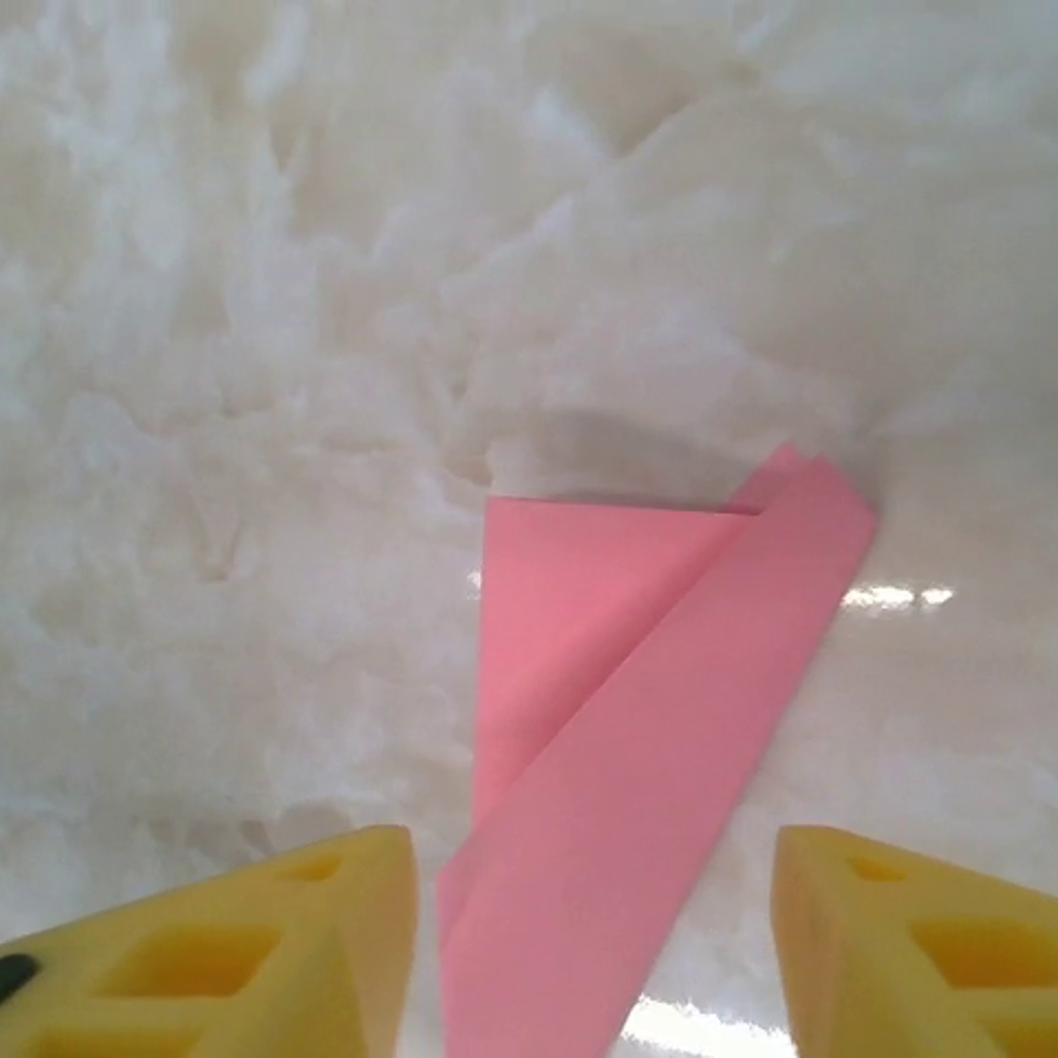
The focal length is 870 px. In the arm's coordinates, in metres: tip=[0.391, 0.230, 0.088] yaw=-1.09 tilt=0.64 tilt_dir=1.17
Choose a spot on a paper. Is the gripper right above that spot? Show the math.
Paper: pixel (651, 638)
Spot straight below the gripper: (773, 733)
Gap right in the image ~ -0.023 m
Gap up in the image ~ 0.017 m
Image right, in the arm's axes = (cos(yaw), sin(yaw)) = (cos(-1.09), sin(-1.09)) = (0.462, -0.887)
Image up, in the arm's axes = (-sin(yaw), cos(yaw)) = (0.887, 0.462)
Move = gap right * image right + gap up * image up = -0.023 * (0.462, -0.887) + 0.017 * (0.887, 0.462) = (0.004, 0.028) m
Goal = tip + move = (0.391, 0.230) + (0.004, 0.028) = (0.395, 0.258) m
Distance to move = sqrt(0.004**2 + 0.028**2) = 0.028 m
Lined up (within 0.02 m)? 0.028 >= 0.02, so no
